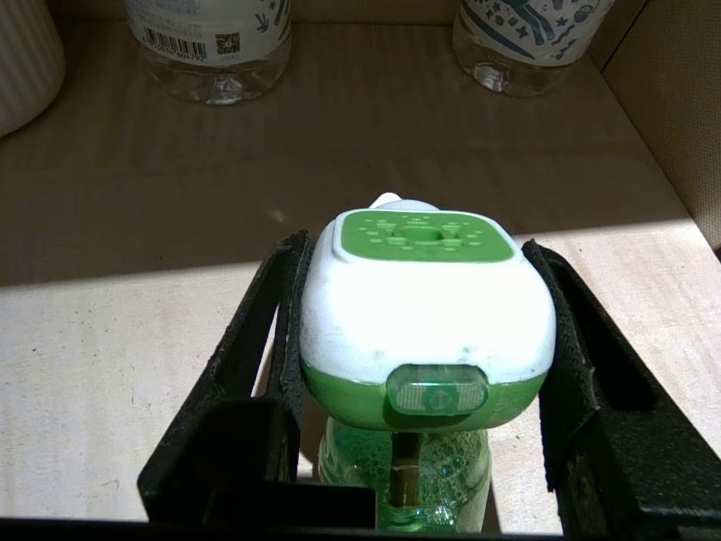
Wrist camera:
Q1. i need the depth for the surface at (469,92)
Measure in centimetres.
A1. 25.9 centimetres

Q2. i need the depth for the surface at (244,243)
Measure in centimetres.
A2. 19.6 centimetres

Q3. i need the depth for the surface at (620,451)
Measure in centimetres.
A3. 6.2 centimetres

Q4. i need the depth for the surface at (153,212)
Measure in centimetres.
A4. 19.8 centimetres

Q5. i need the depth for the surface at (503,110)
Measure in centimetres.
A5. 25.5 centimetres

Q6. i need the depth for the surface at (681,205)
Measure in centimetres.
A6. 23.7 centimetres

